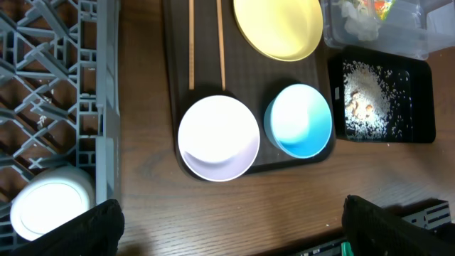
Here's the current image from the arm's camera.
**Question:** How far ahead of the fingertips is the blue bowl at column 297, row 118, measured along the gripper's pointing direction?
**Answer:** 12.1 inches

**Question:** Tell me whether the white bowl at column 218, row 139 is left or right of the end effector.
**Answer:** left

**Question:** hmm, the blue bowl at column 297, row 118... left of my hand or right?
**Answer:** right

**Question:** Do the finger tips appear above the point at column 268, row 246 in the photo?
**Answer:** yes

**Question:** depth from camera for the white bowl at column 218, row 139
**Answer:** 14.3 inches

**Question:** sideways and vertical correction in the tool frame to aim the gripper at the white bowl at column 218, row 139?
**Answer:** 0.6 inches to the left and 4.1 inches down

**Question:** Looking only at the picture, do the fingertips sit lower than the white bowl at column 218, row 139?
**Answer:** yes

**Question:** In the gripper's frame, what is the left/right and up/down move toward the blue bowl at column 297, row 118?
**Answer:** 4.8 inches to the right and 3.7 inches down

